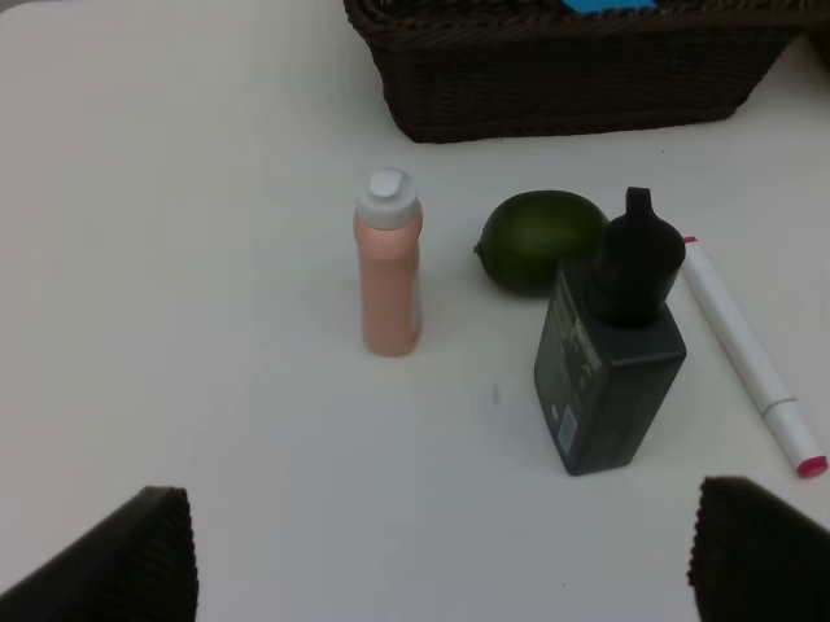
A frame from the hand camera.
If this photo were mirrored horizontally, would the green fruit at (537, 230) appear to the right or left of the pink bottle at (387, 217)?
left

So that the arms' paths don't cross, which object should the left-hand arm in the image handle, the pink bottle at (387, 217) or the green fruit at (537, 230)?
the pink bottle

